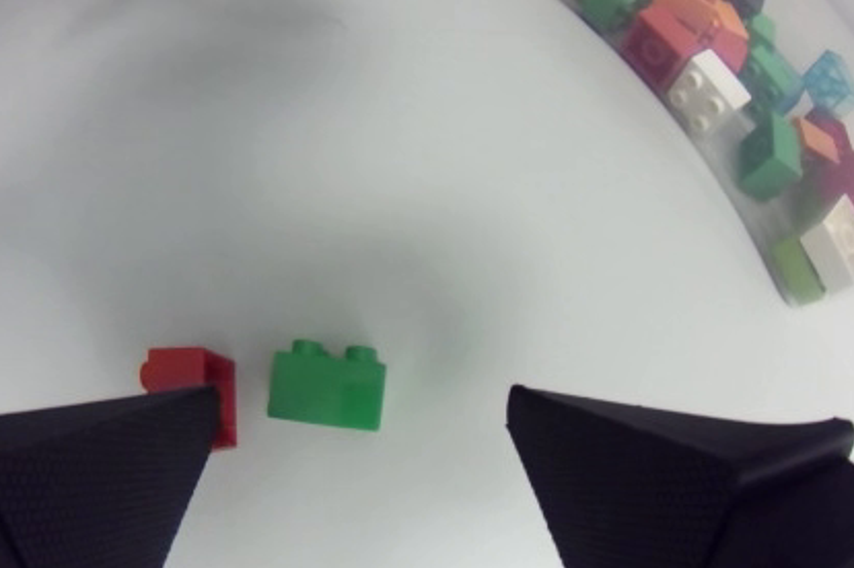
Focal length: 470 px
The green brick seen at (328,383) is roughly 2.0 cm across.
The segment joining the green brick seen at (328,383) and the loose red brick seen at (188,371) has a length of 4.2 cm.
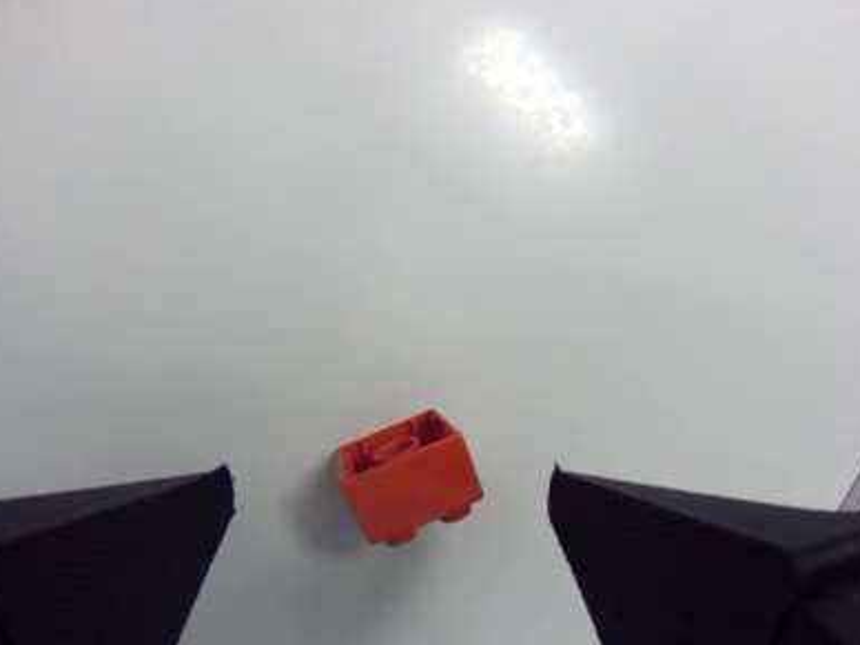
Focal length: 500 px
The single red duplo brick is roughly 3.2 cm across.
